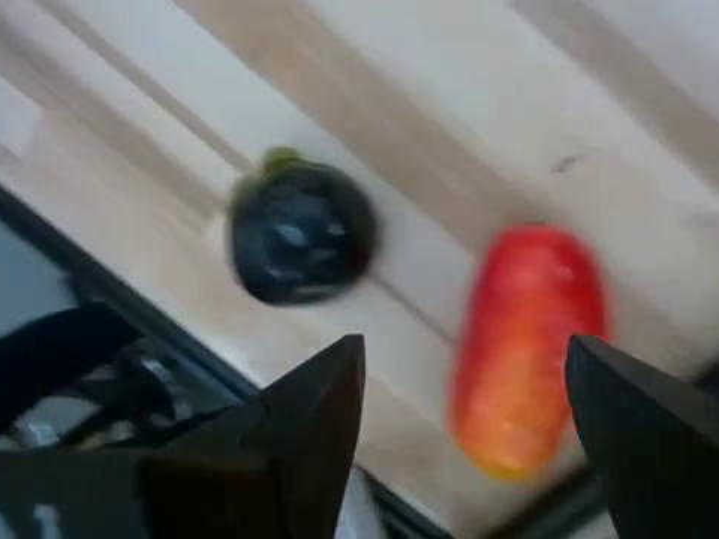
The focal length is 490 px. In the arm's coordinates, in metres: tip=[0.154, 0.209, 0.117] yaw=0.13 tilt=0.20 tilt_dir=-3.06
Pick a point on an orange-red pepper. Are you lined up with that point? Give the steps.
Orange-red pepper: pixel (526, 367)
Spot straight below the gripper: (499, 235)
Error right in the picture: about 0.015 m
Error up in the picture: about -0.047 m
Picture right, in the arm's axes = (cos(yaw), sin(yaw)) = (cos(0.13), sin(0.13)) = (0.992, 0.130)
Picture up, in the arm's axes = (-sin(yaw), cos(yaw)) = (-0.130, 0.992)
Move = error right * picture right + error up * picture up = 0.015 * (0.992, 0.130) + (-0.047) * (-0.130, 0.992) = (0.021, -0.045) m
New position = tip + move = (0.154, 0.209) + (0.021, -0.045) = (0.175, 0.164) m
Distance to move = sqrt(0.021^2 + (-0.045)^2) = 0.050 m
Lined up (within 0.02 m)? 0.050 >= 0.02, so no
